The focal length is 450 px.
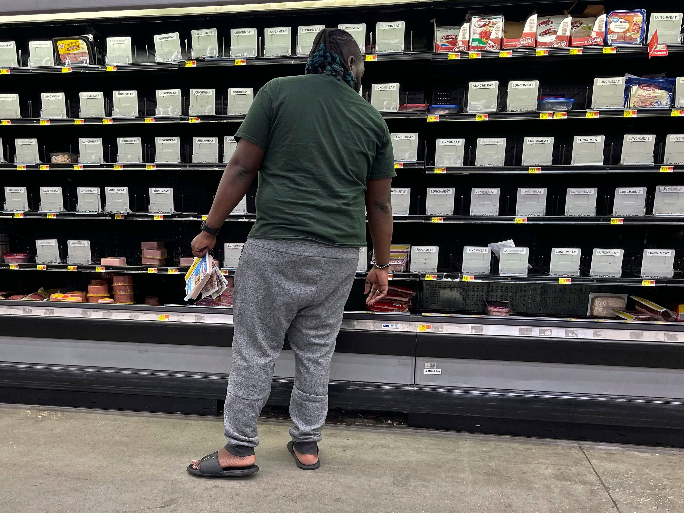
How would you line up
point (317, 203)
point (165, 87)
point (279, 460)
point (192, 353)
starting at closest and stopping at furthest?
point (317, 203)
point (279, 460)
point (192, 353)
point (165, 87)

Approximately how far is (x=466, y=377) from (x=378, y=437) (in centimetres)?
59

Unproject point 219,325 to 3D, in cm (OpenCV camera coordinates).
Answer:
(-72, 41, 261)

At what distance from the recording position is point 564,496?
6.21 ft

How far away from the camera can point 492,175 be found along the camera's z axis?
2.93 meters

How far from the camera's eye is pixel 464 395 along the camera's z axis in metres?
2.46

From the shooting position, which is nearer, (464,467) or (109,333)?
(464,467)

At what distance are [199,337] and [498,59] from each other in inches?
91.4

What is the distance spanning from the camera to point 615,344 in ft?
7.99

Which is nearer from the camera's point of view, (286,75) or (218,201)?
(218,201)

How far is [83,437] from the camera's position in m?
2.24

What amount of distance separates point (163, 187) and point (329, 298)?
6.11 feet

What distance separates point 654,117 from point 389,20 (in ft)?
5.55

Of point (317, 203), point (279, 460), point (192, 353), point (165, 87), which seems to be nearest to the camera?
point (317, 203)

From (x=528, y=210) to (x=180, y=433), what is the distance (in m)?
2.29

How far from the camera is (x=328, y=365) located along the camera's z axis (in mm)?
1928

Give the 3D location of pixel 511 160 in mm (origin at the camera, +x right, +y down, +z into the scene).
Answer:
(1103, -623, 2973)

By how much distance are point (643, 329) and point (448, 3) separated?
2075 mm

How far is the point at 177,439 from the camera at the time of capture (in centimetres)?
226

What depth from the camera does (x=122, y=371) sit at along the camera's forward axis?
264 cm

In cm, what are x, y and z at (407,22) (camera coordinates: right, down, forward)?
(43, -152, 295)

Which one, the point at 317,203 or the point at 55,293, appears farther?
the point at 55,293

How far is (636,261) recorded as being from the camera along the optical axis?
294 cm
